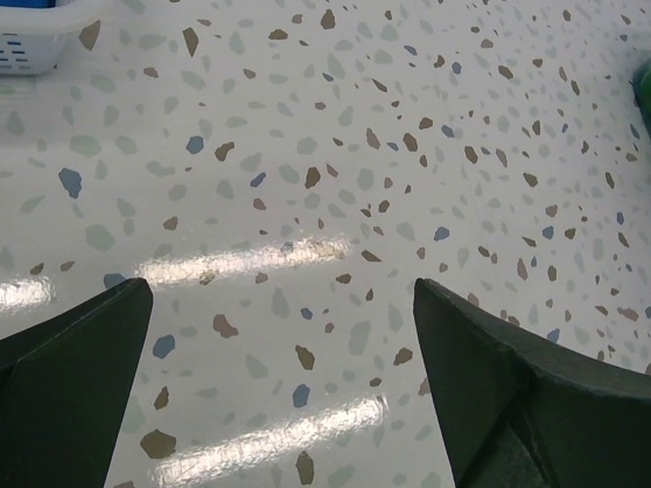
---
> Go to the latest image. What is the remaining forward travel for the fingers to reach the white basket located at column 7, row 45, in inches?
6.2 inches
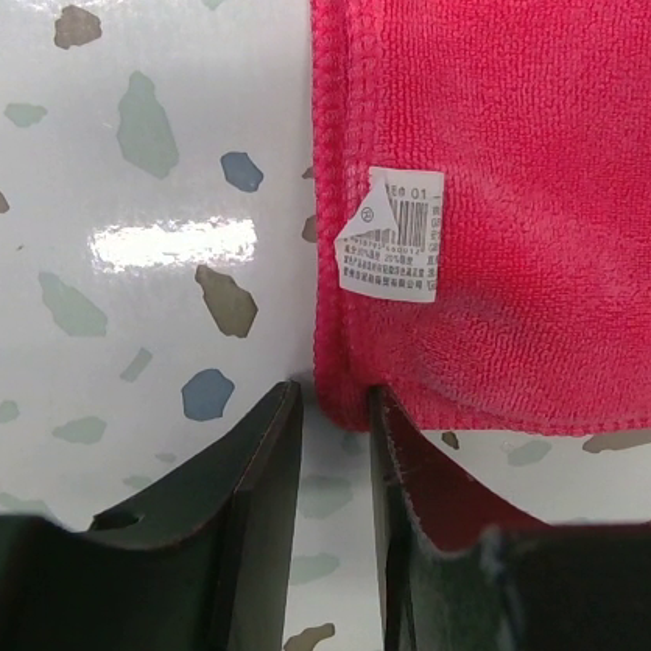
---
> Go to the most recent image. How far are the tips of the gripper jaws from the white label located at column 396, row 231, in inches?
1.8 inches
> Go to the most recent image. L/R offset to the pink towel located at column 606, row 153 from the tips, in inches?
2.3 inches right
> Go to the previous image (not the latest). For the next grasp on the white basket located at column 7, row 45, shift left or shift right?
Left
